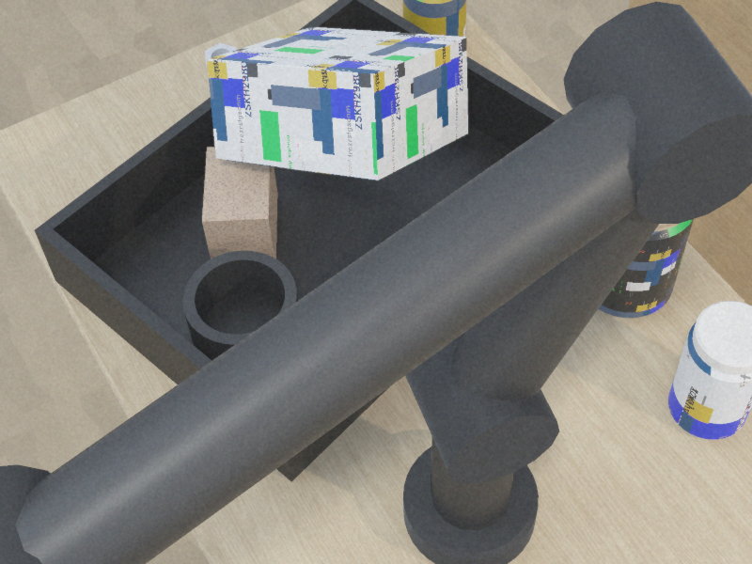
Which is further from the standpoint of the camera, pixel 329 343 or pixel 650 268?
pixel 650 268

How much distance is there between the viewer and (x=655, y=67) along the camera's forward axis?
24.13 inches

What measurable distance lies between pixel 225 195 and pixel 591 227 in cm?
51.5

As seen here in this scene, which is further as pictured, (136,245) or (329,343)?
(136,245)

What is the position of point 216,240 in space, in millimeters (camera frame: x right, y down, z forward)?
(-139, -37, 1075)

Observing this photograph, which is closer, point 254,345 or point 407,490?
point 254,345

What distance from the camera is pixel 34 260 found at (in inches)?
88.24

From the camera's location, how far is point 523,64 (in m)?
2.494

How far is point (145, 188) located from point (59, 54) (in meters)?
1.549

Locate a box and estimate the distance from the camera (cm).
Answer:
(339, 101), 97.5 cm

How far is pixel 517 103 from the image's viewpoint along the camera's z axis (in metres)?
1.127

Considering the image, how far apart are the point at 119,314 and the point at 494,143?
1.307ft

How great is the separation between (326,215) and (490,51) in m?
0.269

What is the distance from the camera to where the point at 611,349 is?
1.051 m

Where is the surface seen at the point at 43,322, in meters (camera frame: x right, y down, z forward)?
(-0.584, 0.072, 2.162)

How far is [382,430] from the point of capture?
1012 millimetres

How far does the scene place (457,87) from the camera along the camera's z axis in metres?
1.072

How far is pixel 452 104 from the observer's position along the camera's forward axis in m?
1.069
